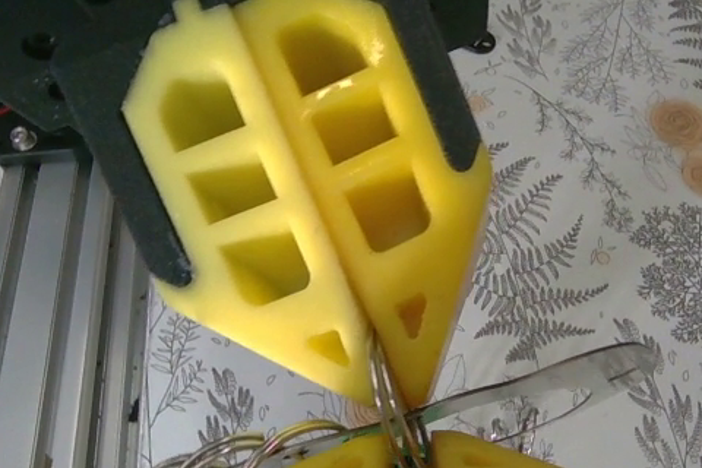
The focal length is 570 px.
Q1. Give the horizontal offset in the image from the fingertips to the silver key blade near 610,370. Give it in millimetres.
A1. Roughly 100 millimetres right.

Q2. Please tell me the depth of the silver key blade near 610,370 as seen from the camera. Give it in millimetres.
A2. Estimated at 276 millimetres.

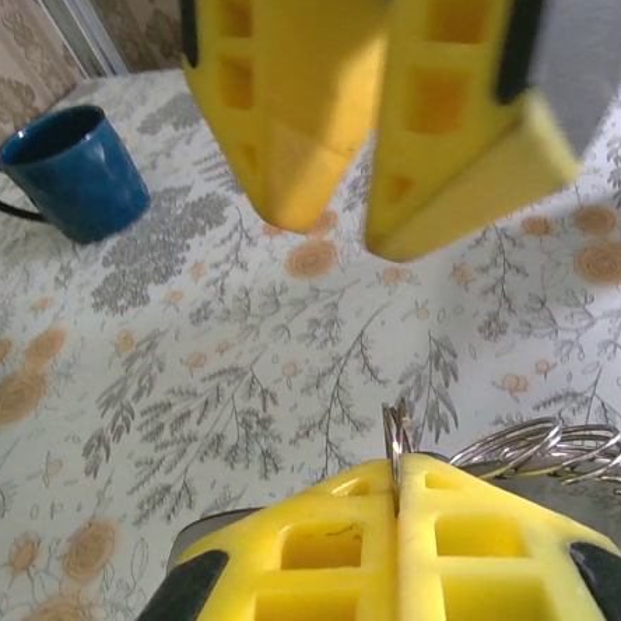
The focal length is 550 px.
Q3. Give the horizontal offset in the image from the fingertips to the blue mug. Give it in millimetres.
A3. Roughly 246 millimetres left.

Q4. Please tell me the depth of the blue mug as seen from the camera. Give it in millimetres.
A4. Estimated at 409 millimetres.

